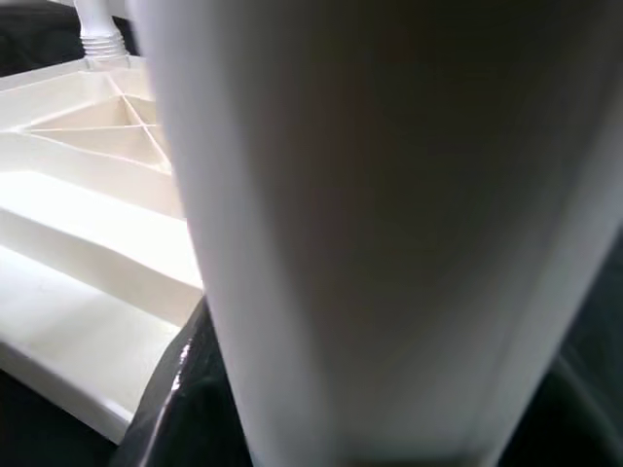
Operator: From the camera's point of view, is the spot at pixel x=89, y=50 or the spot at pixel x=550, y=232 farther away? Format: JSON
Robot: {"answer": "spot at pixel x=89, y=50"}
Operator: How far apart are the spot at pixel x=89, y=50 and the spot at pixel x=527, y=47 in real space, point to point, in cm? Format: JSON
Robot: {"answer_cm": 50}
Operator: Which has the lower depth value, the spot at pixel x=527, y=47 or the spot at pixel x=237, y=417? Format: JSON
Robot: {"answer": "spot at pixel x=527, y=47"}
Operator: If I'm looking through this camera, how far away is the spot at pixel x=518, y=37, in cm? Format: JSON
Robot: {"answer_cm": 4}
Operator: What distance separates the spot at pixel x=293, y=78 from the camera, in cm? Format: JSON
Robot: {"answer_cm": 4}
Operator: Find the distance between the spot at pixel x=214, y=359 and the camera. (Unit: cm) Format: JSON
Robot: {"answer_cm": 6}
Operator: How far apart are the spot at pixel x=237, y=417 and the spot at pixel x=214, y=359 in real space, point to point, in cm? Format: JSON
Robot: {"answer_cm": 1}
